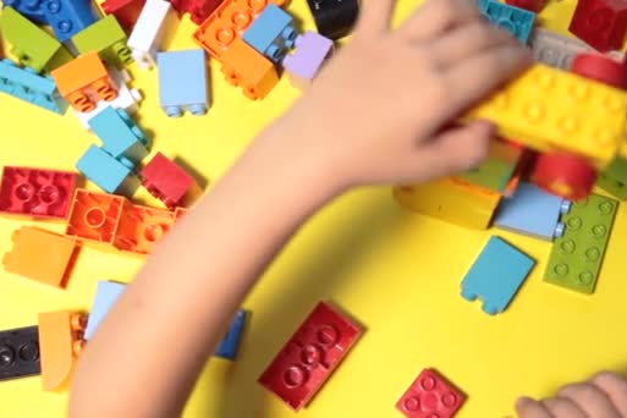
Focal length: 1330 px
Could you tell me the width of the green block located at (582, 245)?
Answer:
3.1 cm
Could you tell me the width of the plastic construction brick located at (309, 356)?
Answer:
3.3 cm
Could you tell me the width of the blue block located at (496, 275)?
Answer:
3.2 cm
